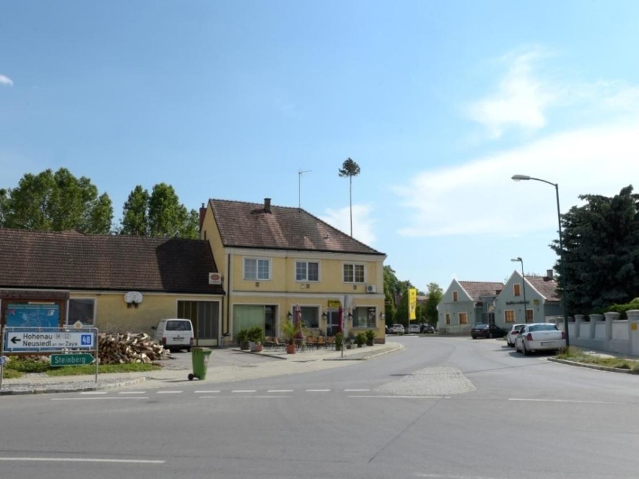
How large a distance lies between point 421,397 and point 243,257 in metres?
25.5

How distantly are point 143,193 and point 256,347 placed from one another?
129 ft

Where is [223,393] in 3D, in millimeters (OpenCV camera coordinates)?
(-2450, 3906, 16128)

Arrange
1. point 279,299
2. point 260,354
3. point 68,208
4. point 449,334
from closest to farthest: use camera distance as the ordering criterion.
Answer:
point 260,354
point 279,299
point 68,208
point 449,334

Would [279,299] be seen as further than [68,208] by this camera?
No

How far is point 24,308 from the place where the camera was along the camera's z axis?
22.1 meters

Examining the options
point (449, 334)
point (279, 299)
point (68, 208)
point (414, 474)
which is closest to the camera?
point (414, 474)

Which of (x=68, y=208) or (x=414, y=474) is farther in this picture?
(x=68, y=208)

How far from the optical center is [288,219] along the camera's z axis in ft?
144

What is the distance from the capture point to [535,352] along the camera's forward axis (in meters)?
31.1

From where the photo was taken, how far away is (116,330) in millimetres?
32320

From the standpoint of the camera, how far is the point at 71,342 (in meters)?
20.4

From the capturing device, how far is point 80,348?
20.6 meters

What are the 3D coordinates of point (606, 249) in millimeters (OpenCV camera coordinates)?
(19106, 656, 42416)

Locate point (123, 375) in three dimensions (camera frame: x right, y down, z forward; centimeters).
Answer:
(-652, 452, 2111)

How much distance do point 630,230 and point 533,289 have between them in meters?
26.7

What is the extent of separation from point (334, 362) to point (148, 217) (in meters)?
44.5

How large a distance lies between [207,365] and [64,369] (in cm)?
498

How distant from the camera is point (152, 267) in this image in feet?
123

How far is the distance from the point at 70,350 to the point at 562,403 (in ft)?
49.1

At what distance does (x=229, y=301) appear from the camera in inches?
1488

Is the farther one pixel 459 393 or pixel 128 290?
pixel 128 290

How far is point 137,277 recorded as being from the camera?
36039mm
